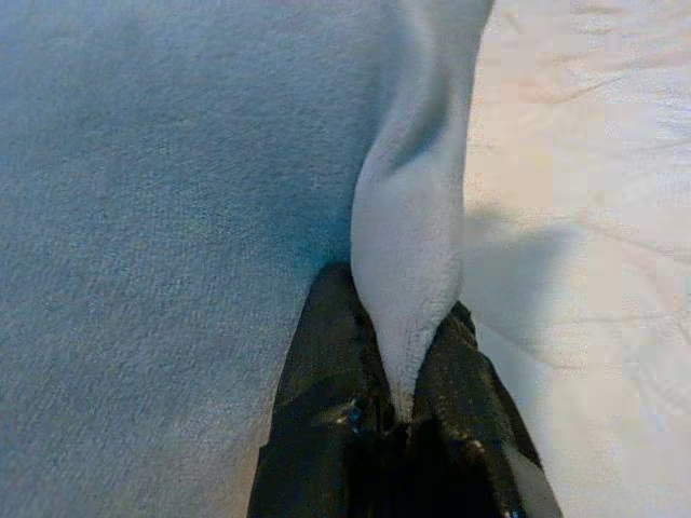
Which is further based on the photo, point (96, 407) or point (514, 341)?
point (514, 341)

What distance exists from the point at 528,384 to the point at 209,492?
14.8cm

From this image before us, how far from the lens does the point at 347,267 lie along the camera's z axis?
0.088 m

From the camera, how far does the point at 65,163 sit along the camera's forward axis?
9.0cm

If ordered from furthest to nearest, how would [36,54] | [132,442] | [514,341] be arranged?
1. [514,341]
2. [36,54]
3. [132,442]

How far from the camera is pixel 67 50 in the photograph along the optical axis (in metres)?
0.096

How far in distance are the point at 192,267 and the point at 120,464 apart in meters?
0.037

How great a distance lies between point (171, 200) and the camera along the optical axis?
0.088m

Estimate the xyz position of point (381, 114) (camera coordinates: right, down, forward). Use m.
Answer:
(0.007, -0.029, 0.090)

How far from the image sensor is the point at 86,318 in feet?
0.266

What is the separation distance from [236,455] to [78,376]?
0.105 feet

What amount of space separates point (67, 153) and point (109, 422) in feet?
0.180

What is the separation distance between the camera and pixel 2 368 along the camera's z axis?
76 mm

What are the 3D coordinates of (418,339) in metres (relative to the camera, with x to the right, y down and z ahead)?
(0.011, 0.013, 0.066)

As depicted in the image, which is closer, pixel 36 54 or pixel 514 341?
pixel 36 54

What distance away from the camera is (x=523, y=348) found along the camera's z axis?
7.58 inches

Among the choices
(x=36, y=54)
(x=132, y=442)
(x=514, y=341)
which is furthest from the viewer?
(x=514, y=341)

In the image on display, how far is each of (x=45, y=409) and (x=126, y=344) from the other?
16 mm

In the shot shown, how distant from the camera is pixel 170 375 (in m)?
0.081

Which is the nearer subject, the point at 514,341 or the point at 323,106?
the point at 323,106

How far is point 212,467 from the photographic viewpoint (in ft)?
0.253

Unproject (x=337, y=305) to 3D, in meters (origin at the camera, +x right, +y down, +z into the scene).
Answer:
(-0.002, 0.009, 0.076)

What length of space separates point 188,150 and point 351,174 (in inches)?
1.33
